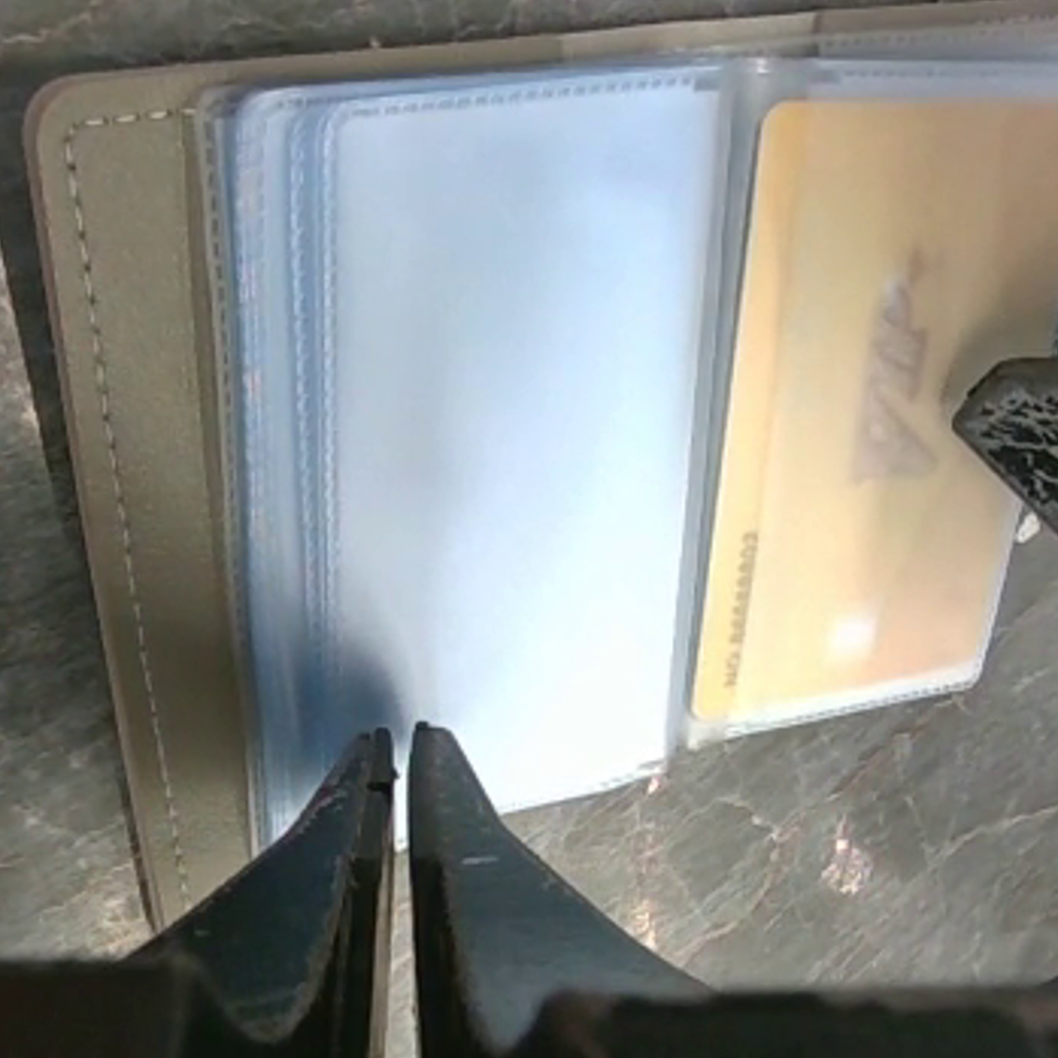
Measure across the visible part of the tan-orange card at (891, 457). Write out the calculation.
Real span: about 9.0 cm
Edge pixels: (860, 705), (936, 101)
Span in pixels = sqrt((936 - 860)^2 + (705 - 101)^2) = 609 px
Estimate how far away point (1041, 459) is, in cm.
16.1
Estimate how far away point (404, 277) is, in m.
0.126
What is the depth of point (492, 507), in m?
0.144
